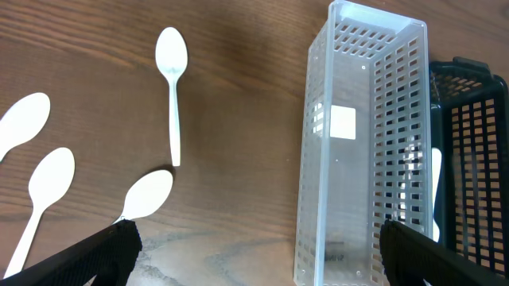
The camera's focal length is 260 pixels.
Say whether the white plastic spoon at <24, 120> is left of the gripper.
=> yes
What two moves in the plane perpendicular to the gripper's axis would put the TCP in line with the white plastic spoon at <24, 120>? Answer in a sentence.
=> To line the gripper up with the white plastic spoon at <24, 120> in its own frame, it should move 0.253 m left and 0.028 m down.
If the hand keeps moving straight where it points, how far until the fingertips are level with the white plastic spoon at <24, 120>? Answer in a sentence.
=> The gripper's remaining advance to be level with the white plastic spoon at <24, 120> is 0.189 m.
